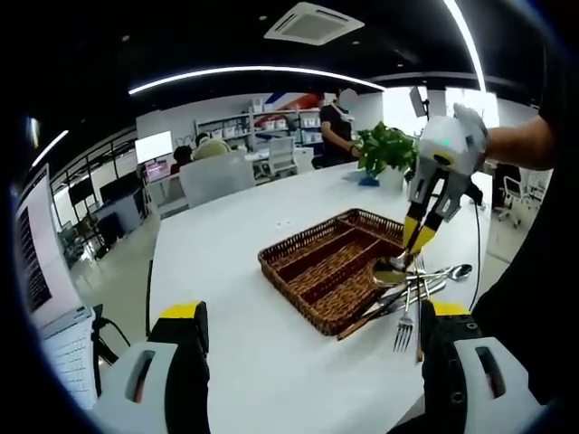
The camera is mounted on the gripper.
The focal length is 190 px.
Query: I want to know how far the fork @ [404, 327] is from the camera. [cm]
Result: 25.8 cm
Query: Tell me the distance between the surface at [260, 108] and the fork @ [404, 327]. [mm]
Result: 6449 mm
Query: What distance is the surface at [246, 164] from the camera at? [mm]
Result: 1186 mm
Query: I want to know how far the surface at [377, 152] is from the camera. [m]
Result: 0.813 m
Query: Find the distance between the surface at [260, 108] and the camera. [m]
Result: 5.174 m
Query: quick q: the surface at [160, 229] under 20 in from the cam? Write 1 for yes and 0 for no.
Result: 0
